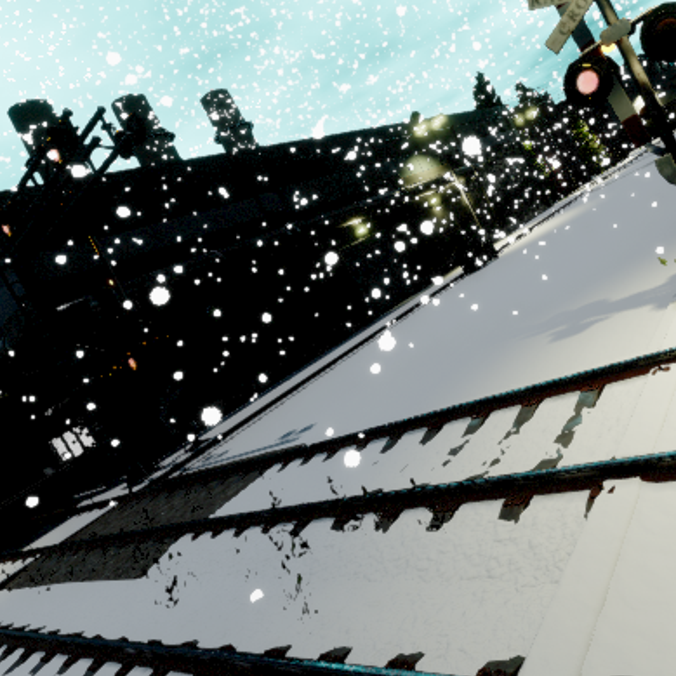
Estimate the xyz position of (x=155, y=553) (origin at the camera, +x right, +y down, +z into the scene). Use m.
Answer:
(-3.05, 3.69, 10.67)

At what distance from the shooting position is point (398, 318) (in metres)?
26.7

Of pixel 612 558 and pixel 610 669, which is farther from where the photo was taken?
pixel 612 558

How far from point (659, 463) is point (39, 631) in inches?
377

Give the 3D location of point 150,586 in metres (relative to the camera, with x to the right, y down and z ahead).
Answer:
(-2.68, 3.63, 9.15)

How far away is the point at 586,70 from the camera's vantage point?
7387mm

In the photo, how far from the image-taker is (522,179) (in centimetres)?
4896

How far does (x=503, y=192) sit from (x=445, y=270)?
14078 millimetres

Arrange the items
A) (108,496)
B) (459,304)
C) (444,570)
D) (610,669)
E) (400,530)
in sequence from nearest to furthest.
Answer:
(610,669) → (444,570) → (400,530) → (108,496) → (459,304)

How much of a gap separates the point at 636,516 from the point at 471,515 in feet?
5.73

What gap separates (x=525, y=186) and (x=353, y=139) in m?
22.3

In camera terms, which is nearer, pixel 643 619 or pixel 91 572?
pixel 643 619

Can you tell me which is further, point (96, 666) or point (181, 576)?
point (181, 576)

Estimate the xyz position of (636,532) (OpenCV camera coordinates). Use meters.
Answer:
(2.05, 1.32, 3.65)

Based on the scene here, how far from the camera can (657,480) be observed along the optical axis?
400 cm

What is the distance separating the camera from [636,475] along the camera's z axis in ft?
13.6

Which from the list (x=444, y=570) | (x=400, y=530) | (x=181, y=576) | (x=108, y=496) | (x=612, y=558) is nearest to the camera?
(x=612, y=558)

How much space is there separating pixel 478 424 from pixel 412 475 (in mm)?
1117

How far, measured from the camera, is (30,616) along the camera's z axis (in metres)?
10.8

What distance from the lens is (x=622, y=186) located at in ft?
112

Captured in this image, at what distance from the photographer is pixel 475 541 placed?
4.88 metres

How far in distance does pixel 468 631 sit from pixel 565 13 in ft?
26.1

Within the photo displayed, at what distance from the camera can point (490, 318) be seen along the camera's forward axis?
596 inches
